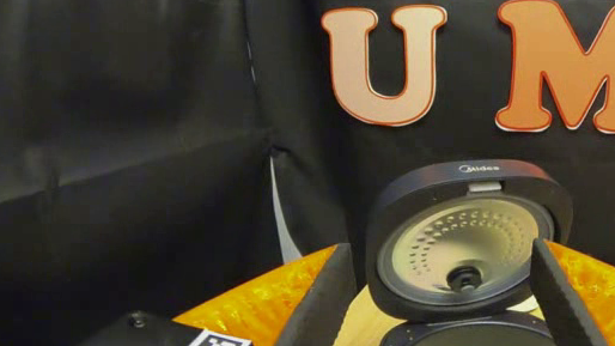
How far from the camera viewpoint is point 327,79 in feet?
3.259

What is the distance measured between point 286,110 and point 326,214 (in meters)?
0.383

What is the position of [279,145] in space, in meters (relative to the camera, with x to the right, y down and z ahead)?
(-0.084, -0.089, 1.134)

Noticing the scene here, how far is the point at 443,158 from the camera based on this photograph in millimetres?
849

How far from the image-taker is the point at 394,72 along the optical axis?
84.0 cm

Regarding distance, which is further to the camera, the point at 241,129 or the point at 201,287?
the point at 241,129

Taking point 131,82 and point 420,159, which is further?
point 420,159

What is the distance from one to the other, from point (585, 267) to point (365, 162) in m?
0.906

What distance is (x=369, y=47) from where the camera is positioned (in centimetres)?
85.7

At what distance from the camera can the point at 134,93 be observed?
2.502 feet

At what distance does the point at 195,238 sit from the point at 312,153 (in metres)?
0.444

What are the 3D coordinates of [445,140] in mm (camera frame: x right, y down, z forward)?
(313, -79, 828)

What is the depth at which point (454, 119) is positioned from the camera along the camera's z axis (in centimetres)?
79.5

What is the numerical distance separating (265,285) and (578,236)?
33.63 inches

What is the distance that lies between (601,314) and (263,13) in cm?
109.5

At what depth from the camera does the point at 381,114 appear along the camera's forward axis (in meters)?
0.904

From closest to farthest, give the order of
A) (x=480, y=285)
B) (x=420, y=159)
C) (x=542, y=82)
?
(x=480, y=285) < (x=542, y=82) < (x=420, y=159)

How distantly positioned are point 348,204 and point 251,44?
59.8 centimetres

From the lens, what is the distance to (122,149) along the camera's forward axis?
74.3cm

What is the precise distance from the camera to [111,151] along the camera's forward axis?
28.30 inches

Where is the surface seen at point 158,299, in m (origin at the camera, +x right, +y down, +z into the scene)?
(-0.371, 0.351, 0.818)

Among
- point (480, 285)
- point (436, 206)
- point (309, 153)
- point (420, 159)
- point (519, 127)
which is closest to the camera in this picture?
point (436, 206)

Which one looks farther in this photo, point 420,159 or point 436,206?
point 420,159
